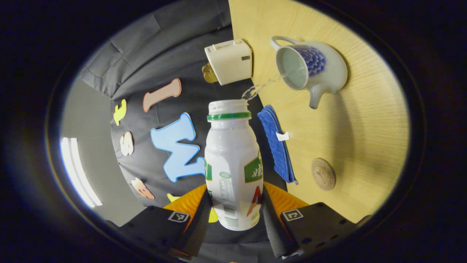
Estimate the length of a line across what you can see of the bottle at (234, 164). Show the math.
Real size ≈ 5.2 cm
Endpoints: (205, 165), (262, 164)
Size in pixels = √((262 − 205)² + (165 − 164)²) = 57 px
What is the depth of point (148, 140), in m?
0.574
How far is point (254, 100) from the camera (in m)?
0.552
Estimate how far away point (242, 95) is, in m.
0.523
